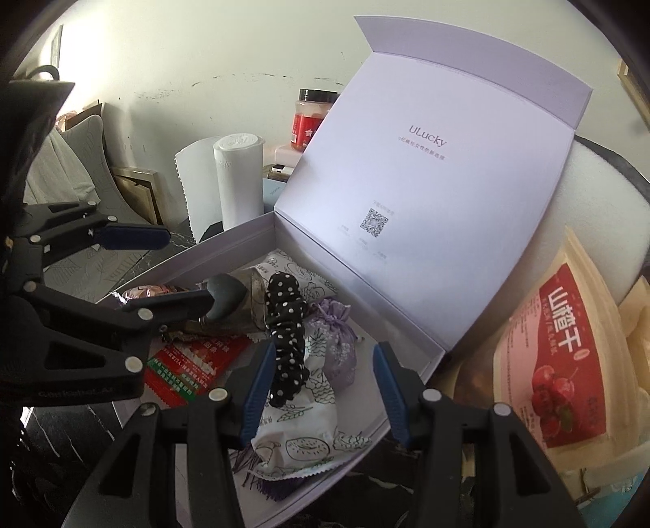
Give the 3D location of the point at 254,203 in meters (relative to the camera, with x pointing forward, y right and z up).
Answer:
(0.277, -0.081, 0.091)

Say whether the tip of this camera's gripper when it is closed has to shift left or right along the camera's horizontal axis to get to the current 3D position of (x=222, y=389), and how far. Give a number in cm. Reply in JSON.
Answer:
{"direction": "left", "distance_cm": 3.7}

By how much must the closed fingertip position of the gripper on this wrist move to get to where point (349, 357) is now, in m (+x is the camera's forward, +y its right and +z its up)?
(0.062, 0.019, -0.024)

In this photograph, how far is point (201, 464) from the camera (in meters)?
0.046

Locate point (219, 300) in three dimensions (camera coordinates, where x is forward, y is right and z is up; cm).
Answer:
(16.1, -7.2, -1.4)

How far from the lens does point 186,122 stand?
46.9cm

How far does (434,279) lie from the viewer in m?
0.179

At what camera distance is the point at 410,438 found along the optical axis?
0.064 metres

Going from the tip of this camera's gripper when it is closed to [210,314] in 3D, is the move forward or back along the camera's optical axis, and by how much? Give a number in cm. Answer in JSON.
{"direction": "forward", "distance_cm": 3.2}

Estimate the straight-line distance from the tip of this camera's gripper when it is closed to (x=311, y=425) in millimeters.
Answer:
50

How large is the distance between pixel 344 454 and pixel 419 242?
16.0 cm

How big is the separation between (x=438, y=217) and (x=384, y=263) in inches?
2.31

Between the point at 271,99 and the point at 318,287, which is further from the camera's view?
the point at 271,99

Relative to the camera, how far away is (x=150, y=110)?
466 millimetres

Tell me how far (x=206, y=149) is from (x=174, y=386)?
243mm

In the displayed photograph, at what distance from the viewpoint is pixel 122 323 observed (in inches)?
3.12

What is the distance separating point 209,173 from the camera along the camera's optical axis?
0.800ft

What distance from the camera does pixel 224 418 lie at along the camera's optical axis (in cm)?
6.9

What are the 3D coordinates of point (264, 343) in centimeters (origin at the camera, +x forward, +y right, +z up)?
(11.6, -2.8, -3.0)

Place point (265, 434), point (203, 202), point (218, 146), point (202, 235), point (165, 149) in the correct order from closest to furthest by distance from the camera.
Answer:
point (265, 434) < point (218, 146) < point (203, 202) < point (202, 235) < point (165, 149)

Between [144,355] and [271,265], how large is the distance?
0.495ft

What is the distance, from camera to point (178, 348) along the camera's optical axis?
181 mm

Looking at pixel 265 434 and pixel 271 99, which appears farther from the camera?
pixel 271 99

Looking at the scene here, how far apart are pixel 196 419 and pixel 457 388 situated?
17.3 centimetres

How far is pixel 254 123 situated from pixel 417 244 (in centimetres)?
43.4

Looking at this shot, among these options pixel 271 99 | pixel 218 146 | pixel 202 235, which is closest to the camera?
pixel 218 146

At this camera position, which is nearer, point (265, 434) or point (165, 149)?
point (265, 434)
